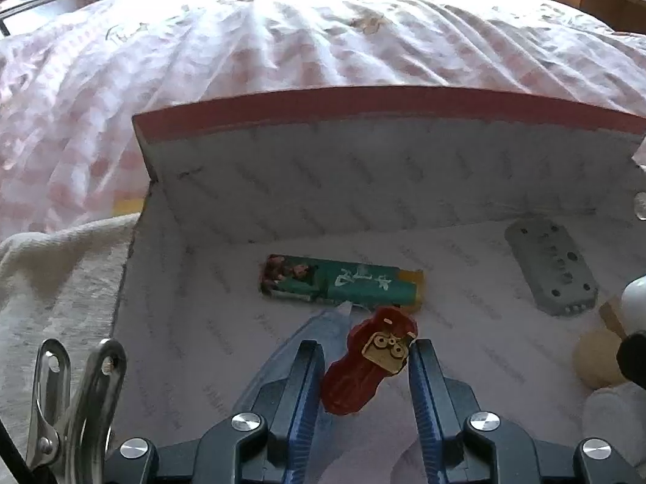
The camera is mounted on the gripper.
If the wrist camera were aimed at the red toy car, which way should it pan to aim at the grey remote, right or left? right
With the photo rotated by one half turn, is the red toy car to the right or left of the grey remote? right
